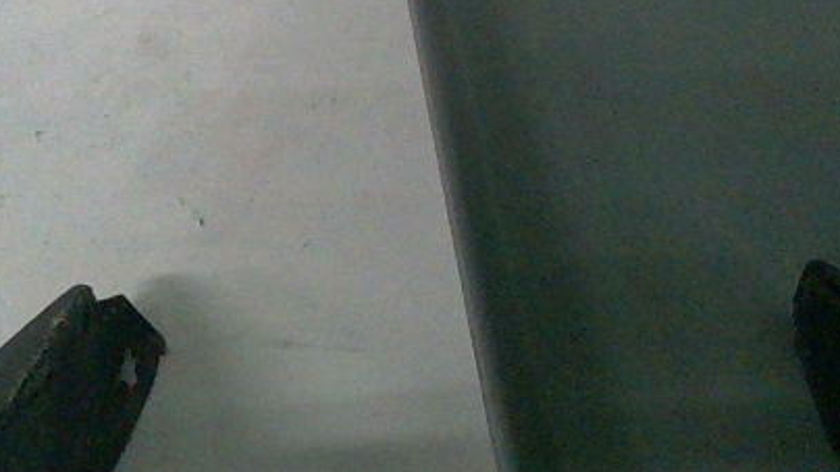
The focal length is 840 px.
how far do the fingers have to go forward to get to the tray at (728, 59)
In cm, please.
4.5
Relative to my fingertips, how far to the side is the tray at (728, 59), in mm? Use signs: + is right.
50
